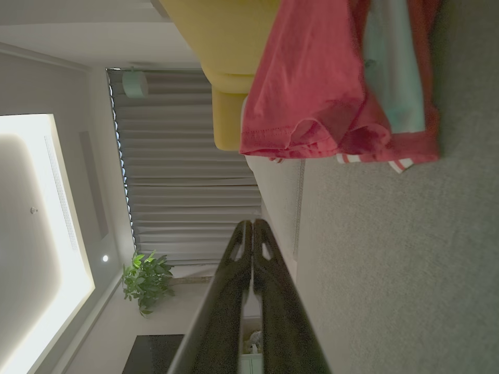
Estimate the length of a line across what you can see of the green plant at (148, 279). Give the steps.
Real size ≈ 70.6 cm
Edges: (125, 298), (168, 264)
Size in the image = √((168 - 125)² + (298 - 264)²) = 55 px
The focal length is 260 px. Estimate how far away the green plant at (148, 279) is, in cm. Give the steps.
Distance from the camera = focal length · real size / size in the image = 260 · 70.6 / 55 = 333.7 cm
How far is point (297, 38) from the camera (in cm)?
16.2
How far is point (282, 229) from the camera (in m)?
0.74
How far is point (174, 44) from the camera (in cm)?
203.0
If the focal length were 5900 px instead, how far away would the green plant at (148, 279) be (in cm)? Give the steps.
Distance from the camera = focal length · real size / size in the image = 5900 · 70.6 / 55 = 7573.5 cm
